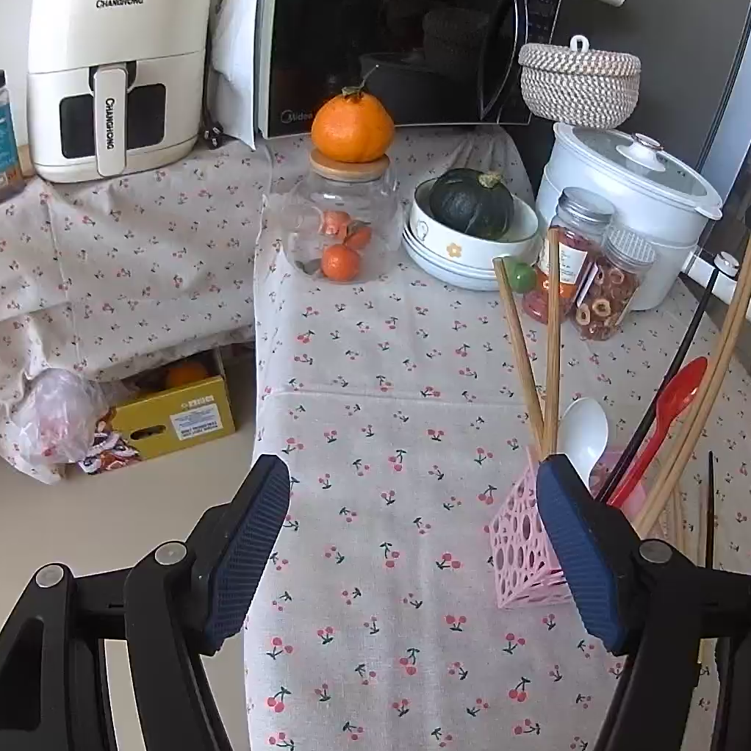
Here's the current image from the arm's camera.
Quick check: width of the squash at (467, 200) (centimeters)? Round it.
Answer: Around 10cm across.
In terms of distance to the camera, which is greater: the red spoon or the squash at (467, 200)?
Answer: The squash, I'd say.
Which lies at the greater depth: the microwave or the pink perforated utensil holder?
Answer: It would be the microwave.
